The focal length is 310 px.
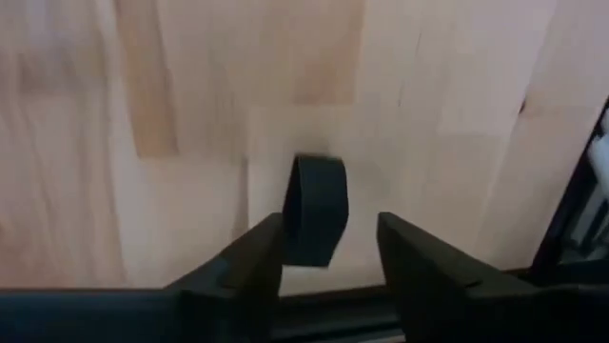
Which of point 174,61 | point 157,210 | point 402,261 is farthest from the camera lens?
point 157,210

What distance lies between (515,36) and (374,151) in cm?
8.6

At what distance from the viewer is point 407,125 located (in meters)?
0.15

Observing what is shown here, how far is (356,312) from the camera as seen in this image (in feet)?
0.60

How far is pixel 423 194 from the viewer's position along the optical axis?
17.2 centimetres

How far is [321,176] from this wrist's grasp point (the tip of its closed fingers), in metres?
0.02

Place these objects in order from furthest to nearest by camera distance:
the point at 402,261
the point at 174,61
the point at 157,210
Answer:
the point at 157,210
the point at 174,61
the point at 402,261

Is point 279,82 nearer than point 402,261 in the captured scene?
No

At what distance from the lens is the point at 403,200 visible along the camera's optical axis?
17.1 cm

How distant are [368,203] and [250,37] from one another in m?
0.10

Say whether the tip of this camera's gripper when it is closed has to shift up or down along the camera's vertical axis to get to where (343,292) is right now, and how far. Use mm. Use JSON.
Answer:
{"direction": "down", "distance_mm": 53}

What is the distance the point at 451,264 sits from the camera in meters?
0.07

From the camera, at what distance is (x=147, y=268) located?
0.15 m

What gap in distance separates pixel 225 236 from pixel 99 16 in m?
0.10

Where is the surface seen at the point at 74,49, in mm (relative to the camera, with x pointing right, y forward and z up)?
(-83, 110, 45)

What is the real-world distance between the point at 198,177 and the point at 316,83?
0.07 meters

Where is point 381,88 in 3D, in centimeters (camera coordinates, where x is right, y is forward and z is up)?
(3.4, 14.1, 3.9)

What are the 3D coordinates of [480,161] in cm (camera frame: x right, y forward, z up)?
(9.7, 17.1, 0.7)

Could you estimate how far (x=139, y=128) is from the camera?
12.6cm

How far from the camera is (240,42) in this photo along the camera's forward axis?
0.12m

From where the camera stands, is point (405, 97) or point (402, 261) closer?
point (402, 261)

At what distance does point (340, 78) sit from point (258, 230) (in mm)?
79

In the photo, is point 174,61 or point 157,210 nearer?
point 174,61

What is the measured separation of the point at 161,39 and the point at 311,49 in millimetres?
58

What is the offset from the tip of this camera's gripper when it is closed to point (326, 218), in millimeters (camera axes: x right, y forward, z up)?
(-2, 8, 2)

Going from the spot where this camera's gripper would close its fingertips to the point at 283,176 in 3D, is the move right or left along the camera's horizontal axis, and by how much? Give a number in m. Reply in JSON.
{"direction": "left", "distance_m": 0.021}

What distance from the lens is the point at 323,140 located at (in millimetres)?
145
